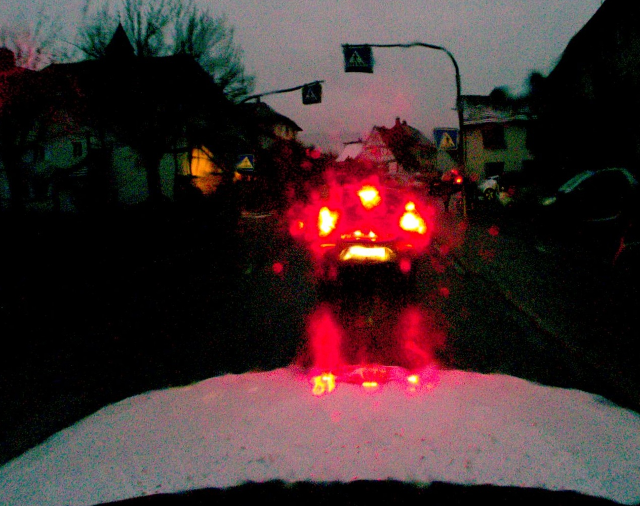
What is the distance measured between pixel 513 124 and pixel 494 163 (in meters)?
3.46

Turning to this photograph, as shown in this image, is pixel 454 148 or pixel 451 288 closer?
pixel 451 288

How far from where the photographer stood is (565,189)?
38.5ft

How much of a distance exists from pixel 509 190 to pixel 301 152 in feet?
57.0

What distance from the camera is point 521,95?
4067cm

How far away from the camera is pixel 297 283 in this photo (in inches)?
302

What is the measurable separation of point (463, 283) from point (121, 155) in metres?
27.9

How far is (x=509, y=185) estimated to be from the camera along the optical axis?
20616 mm

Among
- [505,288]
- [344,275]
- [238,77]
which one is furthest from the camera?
[238,77]

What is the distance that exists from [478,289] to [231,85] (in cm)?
1270

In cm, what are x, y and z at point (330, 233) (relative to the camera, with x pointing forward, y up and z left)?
(739, 29, -18)

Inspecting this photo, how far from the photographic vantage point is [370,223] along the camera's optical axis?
7.35 metres

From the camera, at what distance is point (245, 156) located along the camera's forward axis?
25.8 metres

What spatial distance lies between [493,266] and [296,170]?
2653cm

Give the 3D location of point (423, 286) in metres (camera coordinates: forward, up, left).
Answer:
(7.21, -0.48, -1.53)

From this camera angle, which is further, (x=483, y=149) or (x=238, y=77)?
(x=483, y=149)

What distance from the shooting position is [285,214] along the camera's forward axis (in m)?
24.4

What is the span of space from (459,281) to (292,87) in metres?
19.0

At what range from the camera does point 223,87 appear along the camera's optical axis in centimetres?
1669

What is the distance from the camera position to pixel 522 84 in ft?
137

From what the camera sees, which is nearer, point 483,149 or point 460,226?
point 460,226

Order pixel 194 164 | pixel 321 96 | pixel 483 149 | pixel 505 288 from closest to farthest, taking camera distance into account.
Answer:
pixel 505 288 < pixel 321 96 < pixel 194 164 < pixel 483 149

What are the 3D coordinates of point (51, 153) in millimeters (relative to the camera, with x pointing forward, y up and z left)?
(31529, 6269, 16869)
